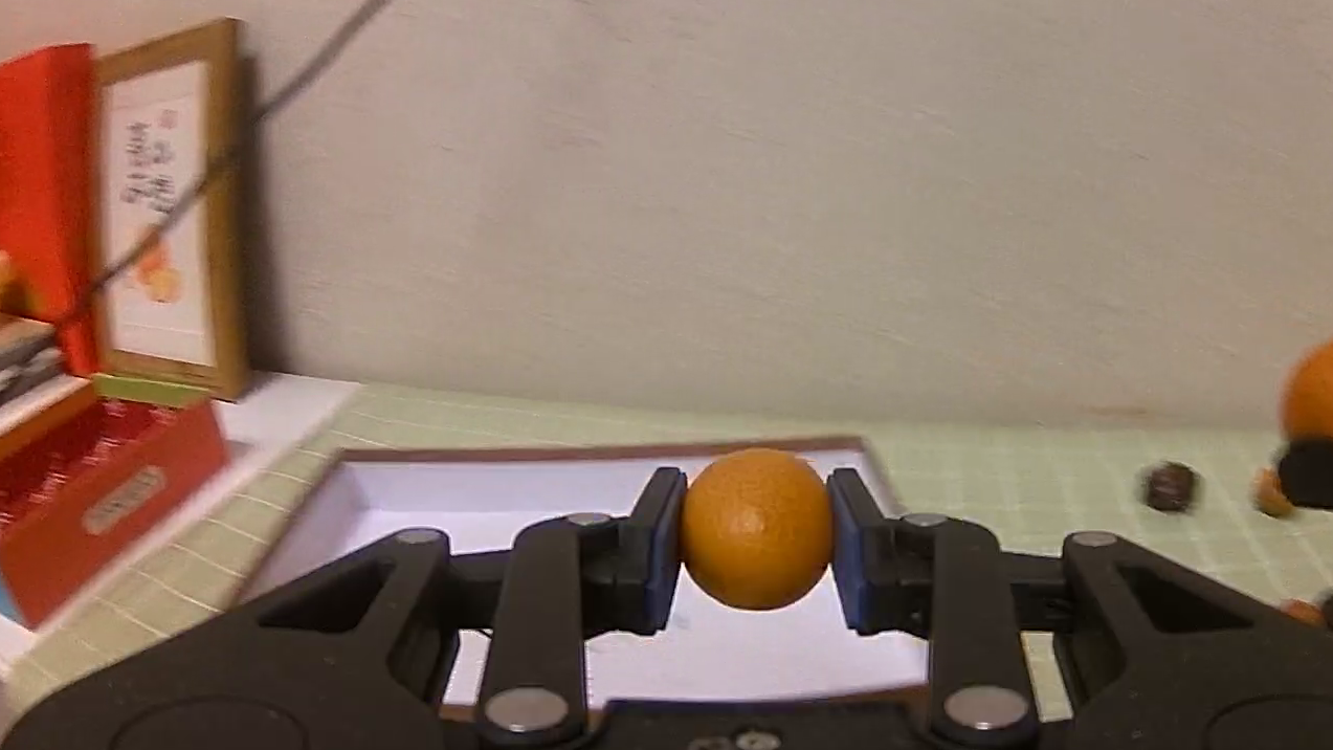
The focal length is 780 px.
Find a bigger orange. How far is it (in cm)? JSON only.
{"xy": [757, 514], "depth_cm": 13.0}
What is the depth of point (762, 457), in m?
0.140
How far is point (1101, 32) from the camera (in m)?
0.495
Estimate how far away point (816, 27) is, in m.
0.526
